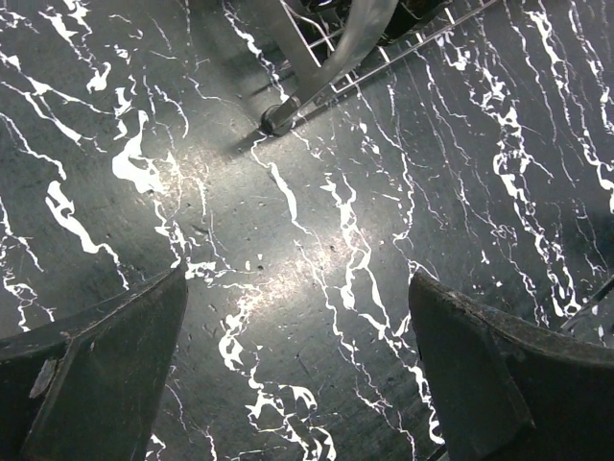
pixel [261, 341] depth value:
295 millimeters.
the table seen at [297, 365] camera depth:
306 millimeters.
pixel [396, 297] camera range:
341 millimeters.
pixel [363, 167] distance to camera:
326 millimeters.
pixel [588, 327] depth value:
446 millimeters.
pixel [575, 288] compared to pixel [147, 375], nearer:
Pixel [147, 375].
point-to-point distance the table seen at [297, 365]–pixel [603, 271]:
405 millimeters.
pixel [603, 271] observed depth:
453 millimeters.
